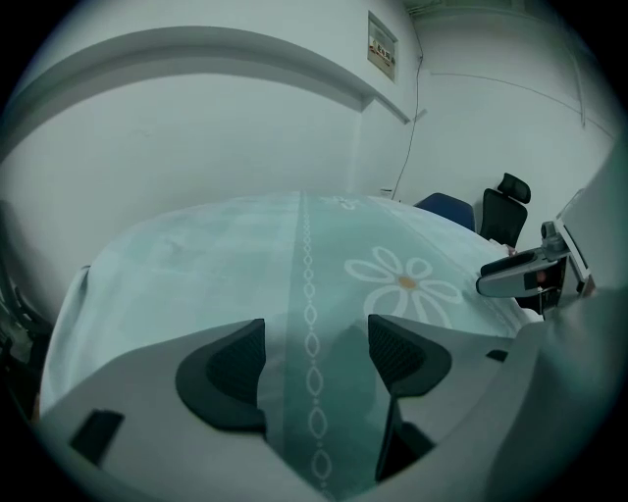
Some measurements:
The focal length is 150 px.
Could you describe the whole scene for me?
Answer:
Two dark gripper fingers reach over a table draped in a pale green cloth, with another gripper visible at the right. Behind it are plain white walls, a dark office chair and a small recessed box high on the wall. The round fisheye view leaves the corners black.
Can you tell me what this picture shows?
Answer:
It shows a gripper's view over a covered table in a white-walled room.
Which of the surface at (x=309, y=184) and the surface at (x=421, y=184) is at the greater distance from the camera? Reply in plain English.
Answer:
The surface at (x=421, y=184) lies farther out.
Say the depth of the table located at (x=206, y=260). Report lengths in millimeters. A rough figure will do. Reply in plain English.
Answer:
The camera is 155 millimetres from the table located at (x=206, y=260).
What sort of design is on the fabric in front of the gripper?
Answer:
It has a white flower outline with an orange-yellow center and a chain of white ovals.
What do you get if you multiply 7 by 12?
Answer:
84
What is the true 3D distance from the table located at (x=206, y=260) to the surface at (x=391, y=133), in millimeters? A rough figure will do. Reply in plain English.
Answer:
The distance is about 1591 millimetres.
